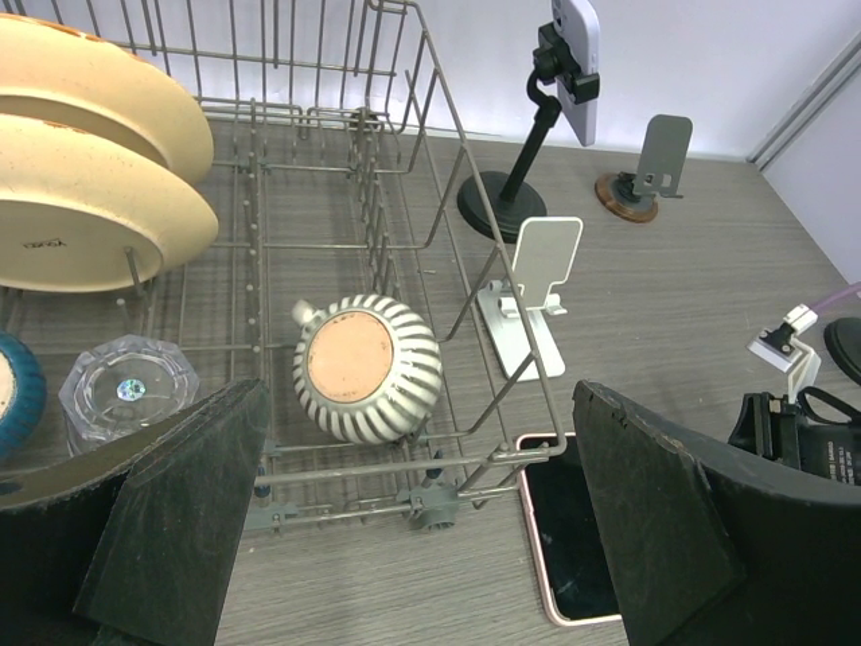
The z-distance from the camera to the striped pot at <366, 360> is 326 millimeters.
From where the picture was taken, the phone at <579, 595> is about 397 millimeters away.
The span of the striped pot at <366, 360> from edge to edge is 96 millimeters.
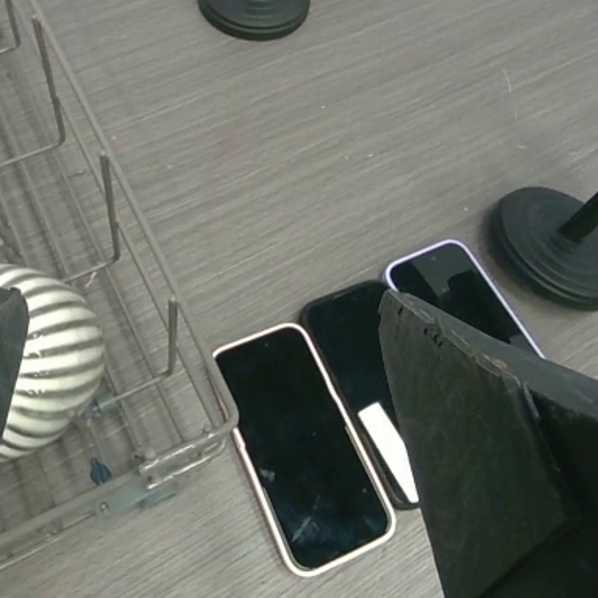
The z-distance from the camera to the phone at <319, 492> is 383 millimeters.
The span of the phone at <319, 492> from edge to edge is 75 millimeters.
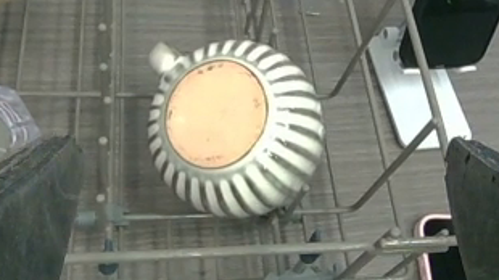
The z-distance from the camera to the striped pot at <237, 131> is 327 millimeters.
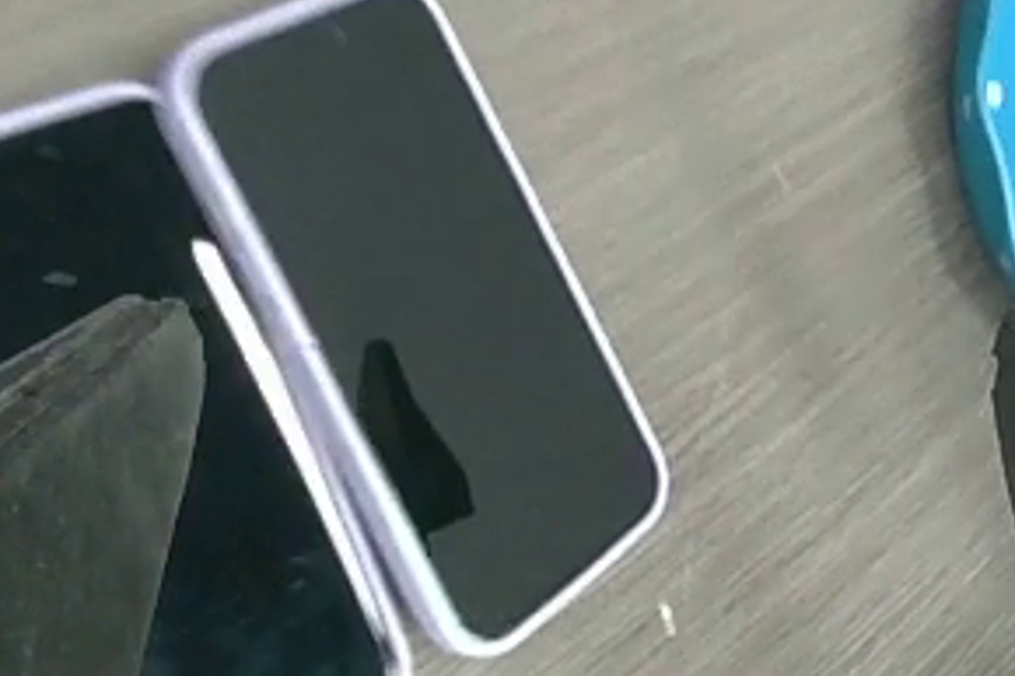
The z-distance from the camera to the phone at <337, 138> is 315 millimeters.
